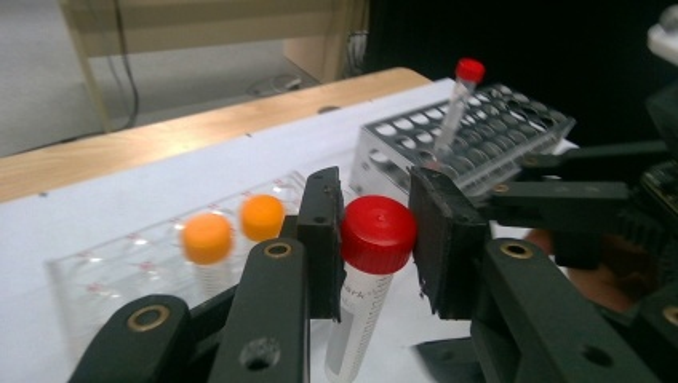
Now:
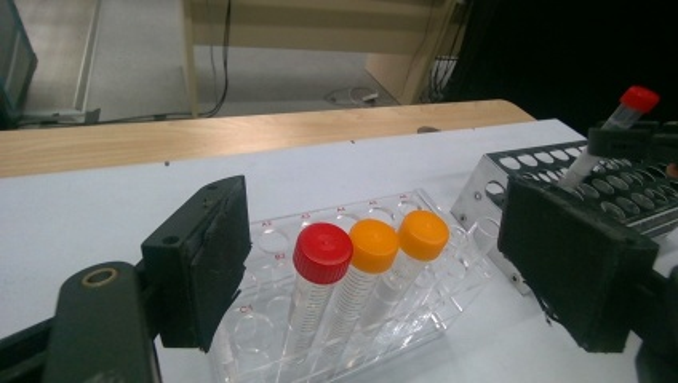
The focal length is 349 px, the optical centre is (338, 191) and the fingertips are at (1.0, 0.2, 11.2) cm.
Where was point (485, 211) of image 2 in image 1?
[375, 179]
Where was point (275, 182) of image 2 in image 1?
[169, 190]
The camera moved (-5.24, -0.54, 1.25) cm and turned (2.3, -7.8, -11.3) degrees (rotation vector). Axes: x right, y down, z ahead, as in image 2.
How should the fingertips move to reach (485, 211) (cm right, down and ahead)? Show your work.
Match in image 1: (375, 179)
Lens distortion: small
Without the rotation = (375, 179) rotated by (-2.3, 7.8, 11.3) degrees = (424, 205)
Shift in x = 424 - 485 = -61 px
Pixels from centre = 424 - 338 = 86 px
Depth = (focal length × move right - pixels from centre × move ahead) / shift = (349 × (-5.24) - 86 × 1.25) / (-61) = (-1828.76 - 107.5) / (-61) = -1936.26 / (-61) = 31.7 cm
Right of the camera = (x - centre x) × depth / focal length = (485 - 338) × 31.7 / 349 = 13.4 cm
Down from the camera = (y - centre y) × depth / focal length = (211 - 191) × 31.7 / 349 = 1.8 cm
Offset = (right, down, depth) - fingertips = (13.4, 1.8, 31.7) - (1.0, 0.2, 11.2) = (12.4, 1.6, 20.5) cm
Between the fingers? no
